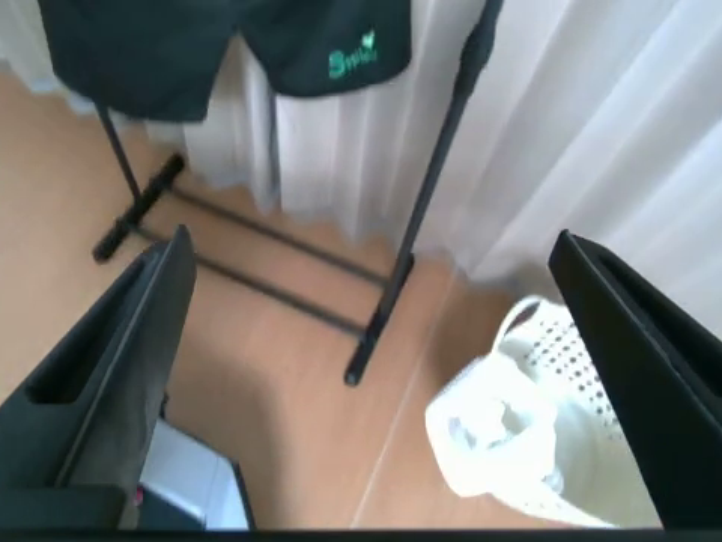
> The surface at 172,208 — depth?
Close to 54.8 in.
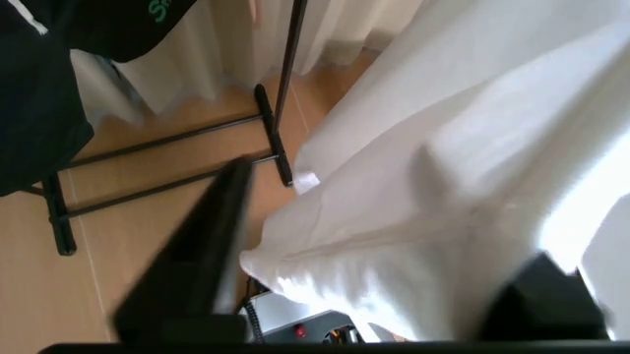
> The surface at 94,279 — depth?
Close to 40.5 in.
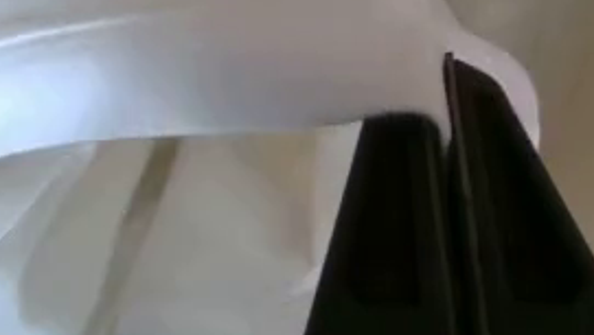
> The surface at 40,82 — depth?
Close to 5.5 in.
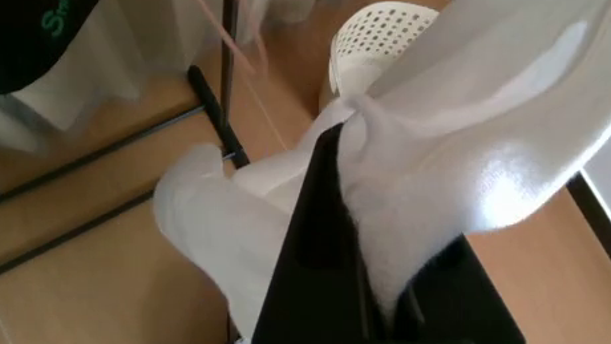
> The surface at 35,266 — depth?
Close to 44.7 in.
